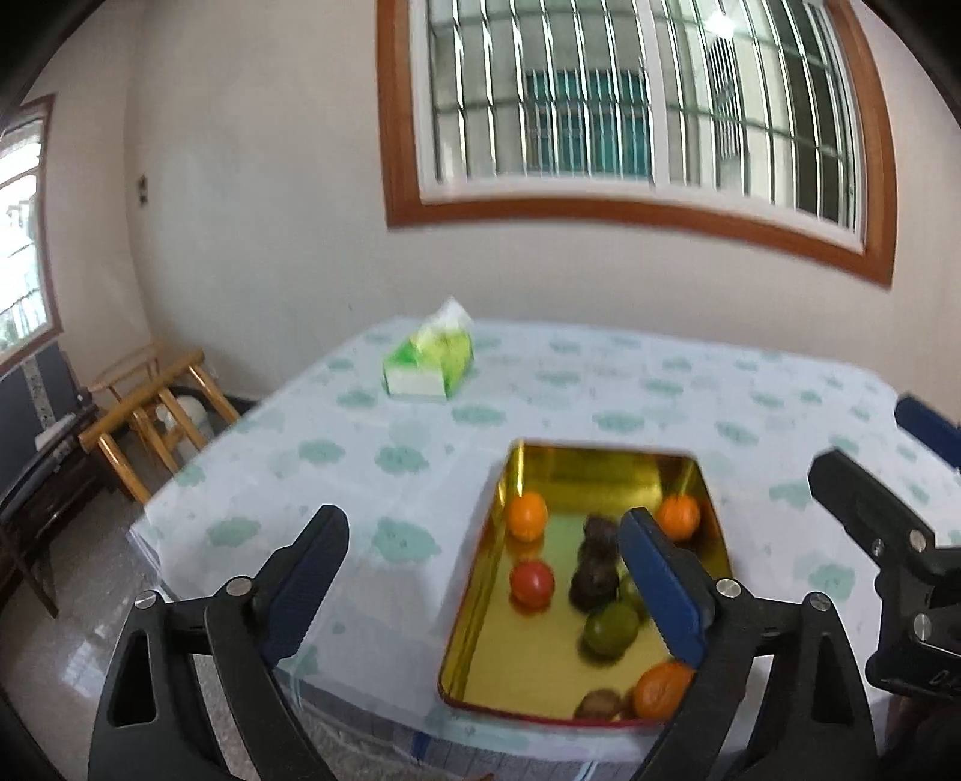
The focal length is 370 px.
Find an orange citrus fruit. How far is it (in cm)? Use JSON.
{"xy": [525, 510], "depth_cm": 28.2}
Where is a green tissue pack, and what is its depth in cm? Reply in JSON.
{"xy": [432, 364], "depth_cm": 48.5}
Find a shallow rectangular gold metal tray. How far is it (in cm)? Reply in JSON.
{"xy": [509, 662], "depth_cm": 19.9}
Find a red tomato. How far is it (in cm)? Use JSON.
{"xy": [532, 578], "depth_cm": 23.2}
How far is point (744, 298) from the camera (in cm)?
73.3
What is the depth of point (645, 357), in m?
0.595
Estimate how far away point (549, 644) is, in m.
0.208
